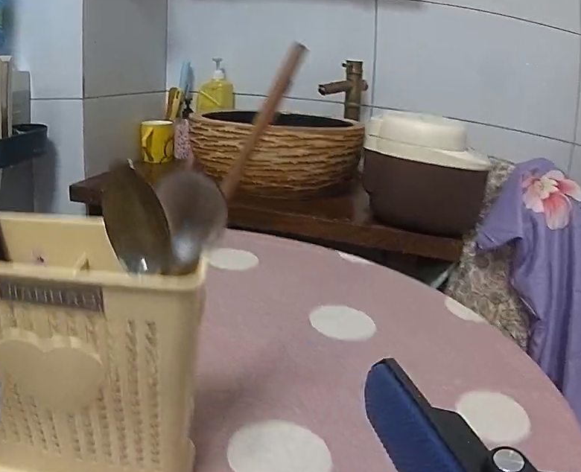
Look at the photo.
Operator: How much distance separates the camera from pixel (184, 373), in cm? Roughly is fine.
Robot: roughly 20 cm
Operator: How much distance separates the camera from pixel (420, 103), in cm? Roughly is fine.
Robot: roughly 114 cm
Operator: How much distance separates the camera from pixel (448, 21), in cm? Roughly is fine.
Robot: roughly 106 cm
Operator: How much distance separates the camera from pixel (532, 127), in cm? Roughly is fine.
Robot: roughly 110 cm
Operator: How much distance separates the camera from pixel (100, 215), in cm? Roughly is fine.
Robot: roughly 95 cm
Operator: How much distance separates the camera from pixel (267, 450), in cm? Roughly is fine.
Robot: roughly 29 cm
